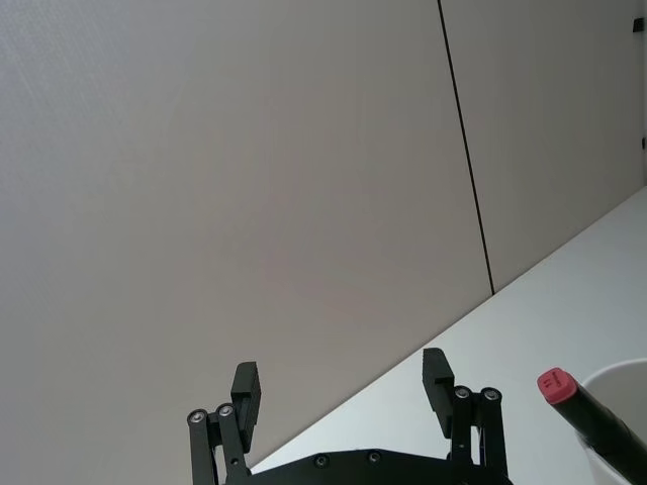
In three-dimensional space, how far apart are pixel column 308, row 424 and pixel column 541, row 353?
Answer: 243 mm.
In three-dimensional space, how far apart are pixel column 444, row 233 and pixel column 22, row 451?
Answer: 414 mm.
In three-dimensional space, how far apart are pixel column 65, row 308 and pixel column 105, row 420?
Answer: 91 mm.
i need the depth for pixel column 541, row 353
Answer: 399 mm.
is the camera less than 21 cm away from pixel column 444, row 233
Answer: No.
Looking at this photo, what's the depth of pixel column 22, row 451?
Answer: 269 mm.
